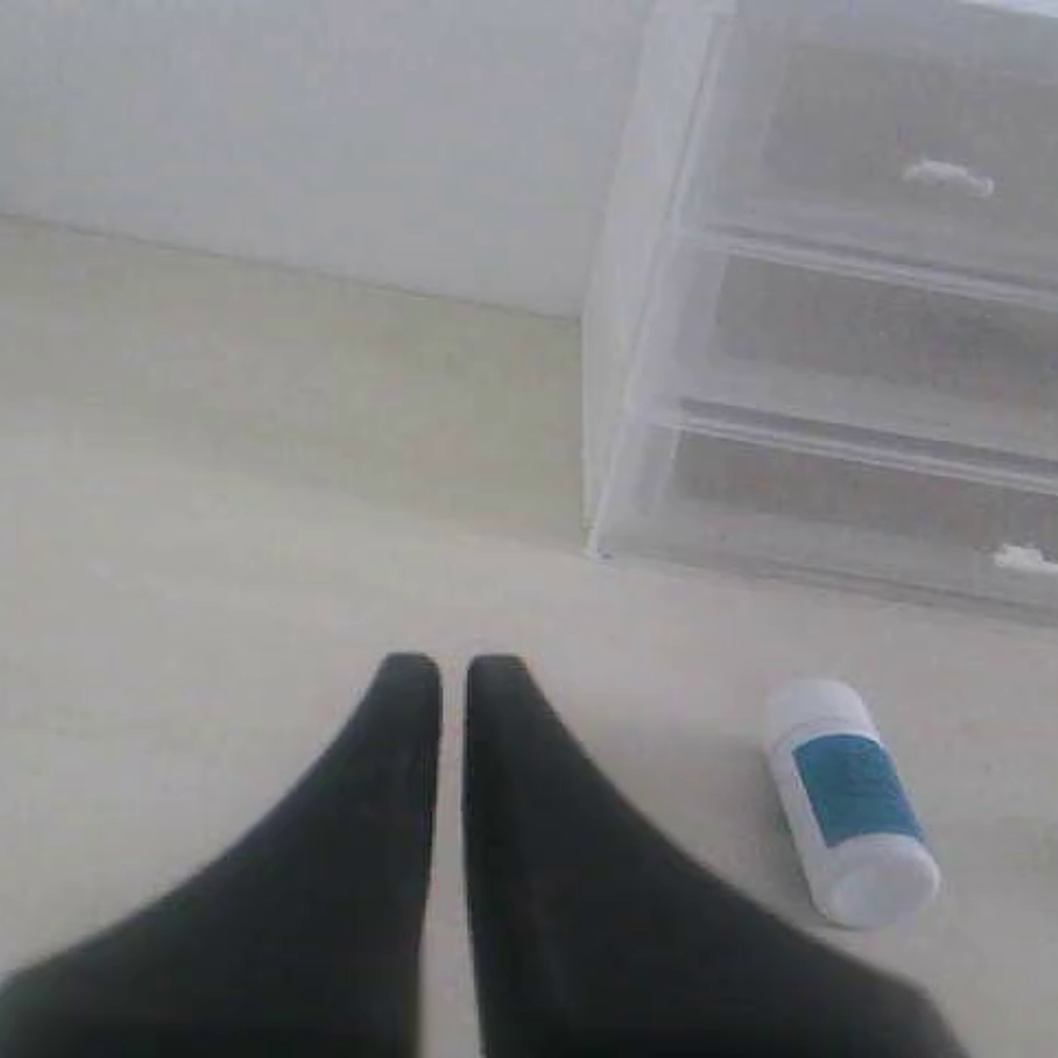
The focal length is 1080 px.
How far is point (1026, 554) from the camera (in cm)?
45.5
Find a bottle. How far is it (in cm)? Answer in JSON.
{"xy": [849, 801], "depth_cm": 32.6}
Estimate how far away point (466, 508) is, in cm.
49.0
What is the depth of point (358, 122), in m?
0.632
